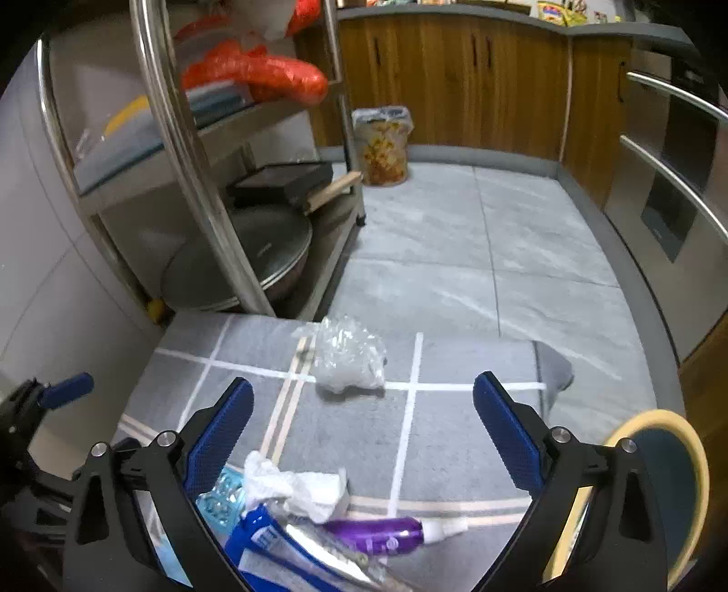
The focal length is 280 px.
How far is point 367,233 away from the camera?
85.9 cm

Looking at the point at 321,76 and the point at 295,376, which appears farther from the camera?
the point at 321,76

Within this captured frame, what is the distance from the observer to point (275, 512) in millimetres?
161

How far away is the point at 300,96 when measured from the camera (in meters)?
0.35

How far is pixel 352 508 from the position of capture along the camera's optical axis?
0.19 meters

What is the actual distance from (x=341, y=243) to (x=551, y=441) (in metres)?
0.66

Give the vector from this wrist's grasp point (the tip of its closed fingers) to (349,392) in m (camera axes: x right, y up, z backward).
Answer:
(-0.016, -0.055, -0.144)

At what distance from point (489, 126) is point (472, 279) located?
830 mm

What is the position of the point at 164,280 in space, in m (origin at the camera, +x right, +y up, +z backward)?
(-0.403, 0.042, -0.459)

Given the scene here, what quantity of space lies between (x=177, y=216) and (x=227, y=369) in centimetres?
52.4

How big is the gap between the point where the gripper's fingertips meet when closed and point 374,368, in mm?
135

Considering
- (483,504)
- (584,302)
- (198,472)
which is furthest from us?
(584,302)

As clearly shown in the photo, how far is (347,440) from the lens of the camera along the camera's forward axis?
24.0 centimetres

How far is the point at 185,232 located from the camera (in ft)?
2.05

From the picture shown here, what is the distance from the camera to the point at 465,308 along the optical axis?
0.62m

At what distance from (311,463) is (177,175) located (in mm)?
310

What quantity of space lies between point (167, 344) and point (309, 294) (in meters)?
0.29

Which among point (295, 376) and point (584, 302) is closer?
point (295, 376)

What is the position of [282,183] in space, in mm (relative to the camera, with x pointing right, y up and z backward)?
(-194, 277, -601)

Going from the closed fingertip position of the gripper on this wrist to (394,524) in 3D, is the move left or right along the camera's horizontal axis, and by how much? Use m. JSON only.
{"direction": "right", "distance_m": 0.022}

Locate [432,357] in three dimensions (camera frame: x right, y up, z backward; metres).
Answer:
(0.072, -0.060, -0.286)

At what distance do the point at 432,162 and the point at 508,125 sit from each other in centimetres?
42.0

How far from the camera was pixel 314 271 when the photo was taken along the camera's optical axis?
1.930ft

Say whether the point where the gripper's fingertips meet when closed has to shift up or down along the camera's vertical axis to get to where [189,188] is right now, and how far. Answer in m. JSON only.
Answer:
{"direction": "up", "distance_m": 0.150}

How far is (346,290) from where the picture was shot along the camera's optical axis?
2.296 ft

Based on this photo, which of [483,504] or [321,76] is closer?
[483,504]

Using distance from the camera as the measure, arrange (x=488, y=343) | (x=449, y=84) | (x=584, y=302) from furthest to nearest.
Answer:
(x=449, y=84) > (x=584, y=302) > (x=488, y=343)
